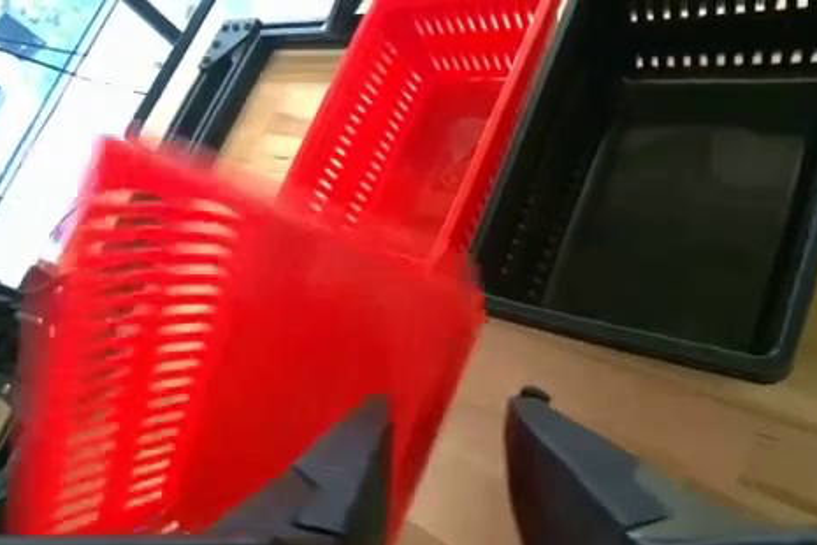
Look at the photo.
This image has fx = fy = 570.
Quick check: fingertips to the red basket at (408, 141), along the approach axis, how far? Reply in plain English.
Looks like 30 cm.
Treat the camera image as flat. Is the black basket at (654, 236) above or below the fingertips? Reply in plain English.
In the camera image, the black basket at (654, 236) is above the fingertips.
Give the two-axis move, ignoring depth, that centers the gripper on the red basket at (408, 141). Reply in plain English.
The move is 0 cm to the left and 3 cm up.
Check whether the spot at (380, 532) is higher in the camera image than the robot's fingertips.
No.
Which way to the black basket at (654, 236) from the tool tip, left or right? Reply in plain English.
Right.
